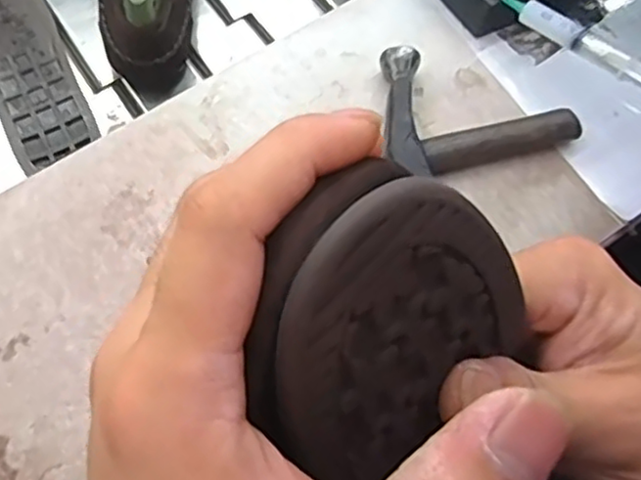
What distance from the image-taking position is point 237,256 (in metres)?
0.139

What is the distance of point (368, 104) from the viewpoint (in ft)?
1.573

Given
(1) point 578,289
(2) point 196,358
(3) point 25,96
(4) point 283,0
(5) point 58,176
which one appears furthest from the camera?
(4) point 283,0

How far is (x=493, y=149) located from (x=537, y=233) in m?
0.062

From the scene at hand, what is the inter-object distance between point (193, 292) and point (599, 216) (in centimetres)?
38.6

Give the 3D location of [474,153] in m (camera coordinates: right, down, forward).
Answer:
(0.099, -0.058, 0.449)

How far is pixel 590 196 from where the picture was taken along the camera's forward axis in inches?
18.23

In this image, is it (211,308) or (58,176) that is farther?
(58,176)

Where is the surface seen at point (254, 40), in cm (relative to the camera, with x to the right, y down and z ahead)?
(-5.7, -17.0, 55.6)

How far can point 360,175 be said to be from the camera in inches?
6.12

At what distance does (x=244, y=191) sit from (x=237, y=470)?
0.188 feet

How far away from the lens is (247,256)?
0.141 meters

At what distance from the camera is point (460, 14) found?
1.659 ft

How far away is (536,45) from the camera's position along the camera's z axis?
50.4 centimetres

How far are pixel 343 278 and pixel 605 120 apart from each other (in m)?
0.406

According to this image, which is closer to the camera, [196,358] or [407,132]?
[196,358]

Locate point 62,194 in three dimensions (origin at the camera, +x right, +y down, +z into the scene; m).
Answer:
(-0.171, -0.031, 0.424)

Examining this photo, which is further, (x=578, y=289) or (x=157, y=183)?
(x=157, y=183)

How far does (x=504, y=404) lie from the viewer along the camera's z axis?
0.432 feet

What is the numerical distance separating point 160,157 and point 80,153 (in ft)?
0.180

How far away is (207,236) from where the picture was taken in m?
0.137

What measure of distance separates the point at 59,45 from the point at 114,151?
0.496ft

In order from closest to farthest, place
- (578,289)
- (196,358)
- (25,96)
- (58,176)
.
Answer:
1. (196,358)
2. (578,289)
3. (58,176)
4. (25,96)
